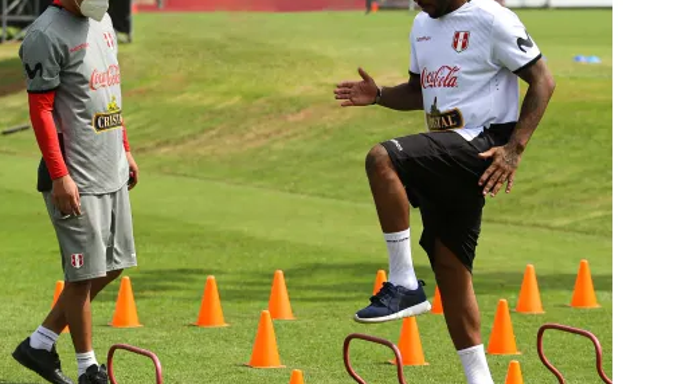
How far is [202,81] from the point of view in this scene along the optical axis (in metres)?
34.8

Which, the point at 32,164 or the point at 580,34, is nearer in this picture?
the point at 32,164

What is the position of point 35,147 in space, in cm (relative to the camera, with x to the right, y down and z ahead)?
(-541, -79, 2958)

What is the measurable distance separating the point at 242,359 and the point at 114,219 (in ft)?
5.34

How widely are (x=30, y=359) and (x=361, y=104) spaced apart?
2.37 meters

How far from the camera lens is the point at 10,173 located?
24902 millimetres

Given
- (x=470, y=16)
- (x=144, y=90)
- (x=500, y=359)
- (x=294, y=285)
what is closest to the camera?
(x=470, y=16)

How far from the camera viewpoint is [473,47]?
8.24m

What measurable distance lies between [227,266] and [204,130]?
14.1 meters

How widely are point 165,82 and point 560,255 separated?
1854 centimetres

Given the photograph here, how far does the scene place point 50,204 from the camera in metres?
9.14

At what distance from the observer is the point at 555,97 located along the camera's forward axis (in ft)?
96.3

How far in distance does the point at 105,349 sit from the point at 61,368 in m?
0.93

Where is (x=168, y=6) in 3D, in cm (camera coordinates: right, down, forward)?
(-486, -520, 4702)

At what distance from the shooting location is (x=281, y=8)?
47754 mm

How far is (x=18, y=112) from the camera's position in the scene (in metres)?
33.8

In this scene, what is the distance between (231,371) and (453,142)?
2.56 metres

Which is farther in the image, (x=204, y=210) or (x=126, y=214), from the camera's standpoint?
(x=204, y=210)

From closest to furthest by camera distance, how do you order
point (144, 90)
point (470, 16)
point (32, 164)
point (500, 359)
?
point (470, 16) < point (500, 359) < point (32, 164) < point (144, 90)

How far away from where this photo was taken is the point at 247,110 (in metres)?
31.3

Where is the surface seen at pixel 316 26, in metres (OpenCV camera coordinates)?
(-0.66, -4.19, 42.60)

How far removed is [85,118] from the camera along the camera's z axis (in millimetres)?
8988

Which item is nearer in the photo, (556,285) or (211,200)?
(556,285)
